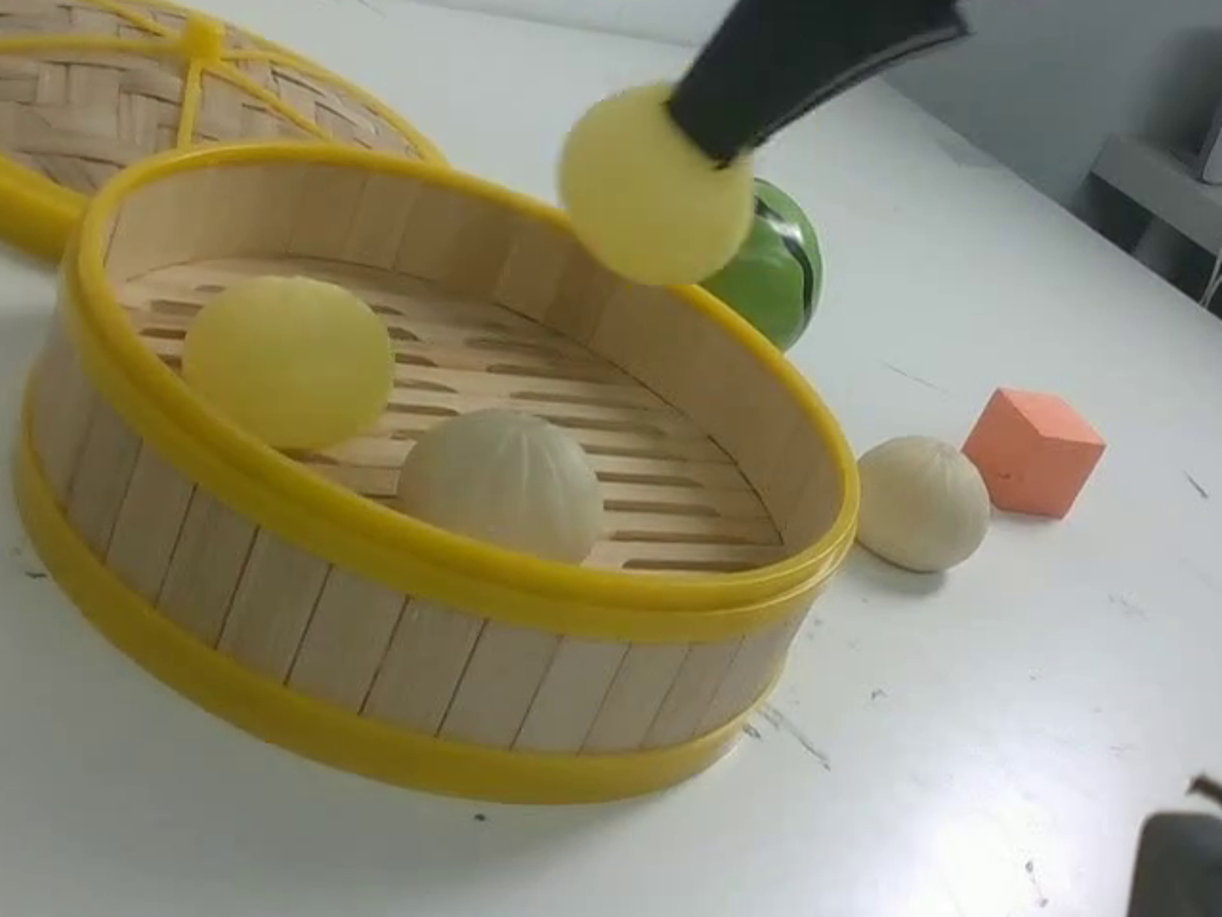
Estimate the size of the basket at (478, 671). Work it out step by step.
Physical span ≈ 20.0 cm
Edges: (52, 325), (794, 635)
Apparent span = √((794 − 52)² + (635 − 325)²) = 804 px
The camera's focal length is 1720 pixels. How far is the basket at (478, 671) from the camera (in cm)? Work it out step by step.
Distance = focal length × physical span / apparent span = 1720 × 20.0 / 804 = 42.8 cm
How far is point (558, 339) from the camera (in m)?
0.577
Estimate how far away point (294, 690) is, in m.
0.399
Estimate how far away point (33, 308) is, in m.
0.519
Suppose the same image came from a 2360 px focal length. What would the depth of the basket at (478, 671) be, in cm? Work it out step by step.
Distance = focal length × physical span / apparent span = 2360 × 20.0 / 804 = 58.7 cm
